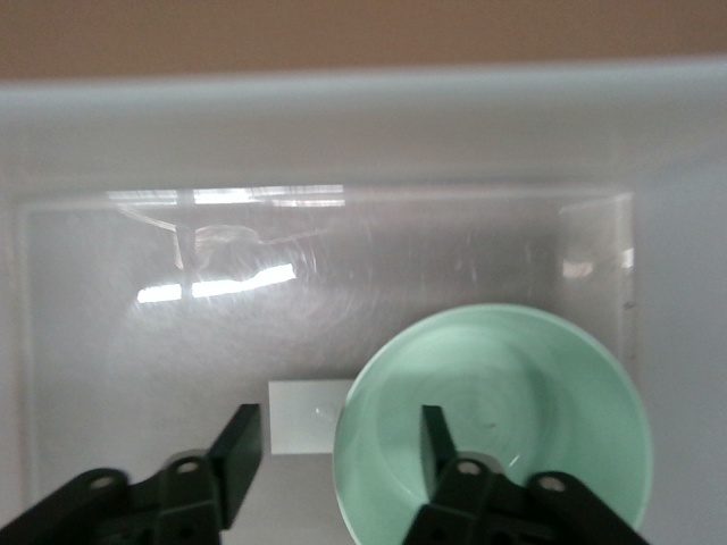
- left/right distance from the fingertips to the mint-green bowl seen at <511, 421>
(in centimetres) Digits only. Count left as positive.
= -7.9
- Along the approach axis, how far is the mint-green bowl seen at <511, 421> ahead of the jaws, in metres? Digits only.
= 0.045
